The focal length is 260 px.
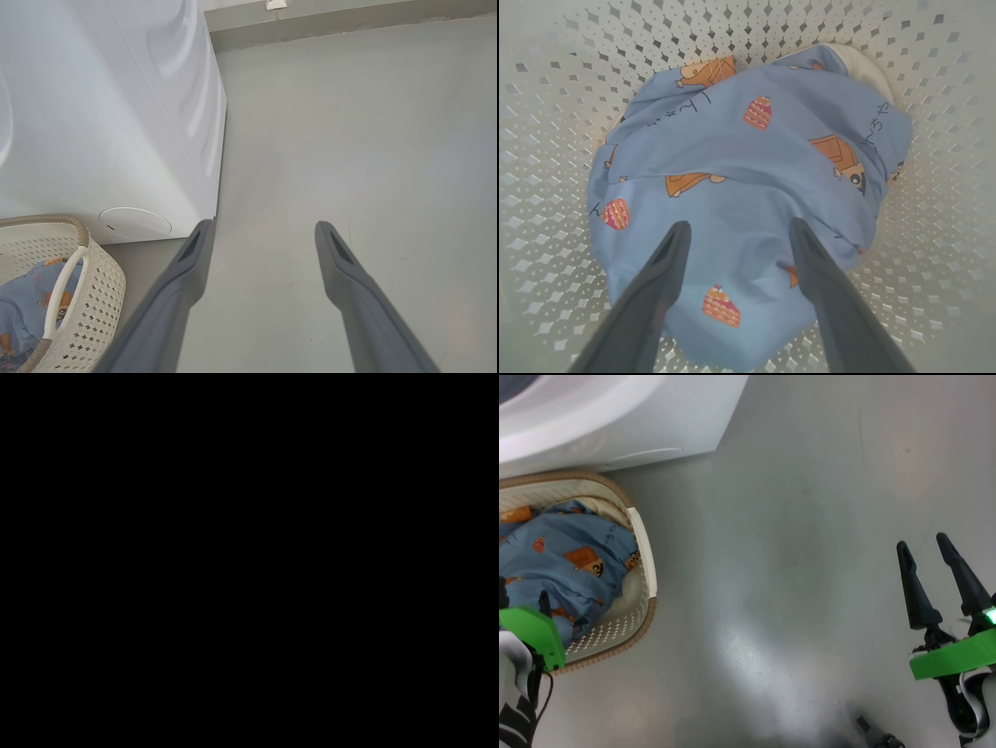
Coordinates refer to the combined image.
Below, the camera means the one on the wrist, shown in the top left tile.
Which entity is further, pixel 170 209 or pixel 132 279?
pixel 132 279

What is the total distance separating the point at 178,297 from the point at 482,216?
1.602 feet

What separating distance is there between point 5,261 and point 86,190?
0.263 meters

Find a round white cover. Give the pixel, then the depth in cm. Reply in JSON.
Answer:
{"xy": [134, 223], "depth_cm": 39.9}

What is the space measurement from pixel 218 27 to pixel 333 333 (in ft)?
2.986

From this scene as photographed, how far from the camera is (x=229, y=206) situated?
485 millimetres

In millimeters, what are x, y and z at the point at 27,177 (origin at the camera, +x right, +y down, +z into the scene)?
(-270, -10, 315)

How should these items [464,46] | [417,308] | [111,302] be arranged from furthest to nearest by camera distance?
1. [464,46]
2. [111,302]
3. [417,308]

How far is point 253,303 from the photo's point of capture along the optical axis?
37.1cm

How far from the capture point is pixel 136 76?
0.799 feet

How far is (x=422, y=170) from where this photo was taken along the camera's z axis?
1.478ft

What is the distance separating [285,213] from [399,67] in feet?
1.743

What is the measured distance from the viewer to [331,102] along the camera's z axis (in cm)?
61.6

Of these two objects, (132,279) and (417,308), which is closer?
(417,308)

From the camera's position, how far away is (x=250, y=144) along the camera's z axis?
0.579m

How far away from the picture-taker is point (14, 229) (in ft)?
1.311

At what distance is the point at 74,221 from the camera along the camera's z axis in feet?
1.175

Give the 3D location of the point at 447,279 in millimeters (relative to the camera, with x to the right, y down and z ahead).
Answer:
(271, 127, 337)
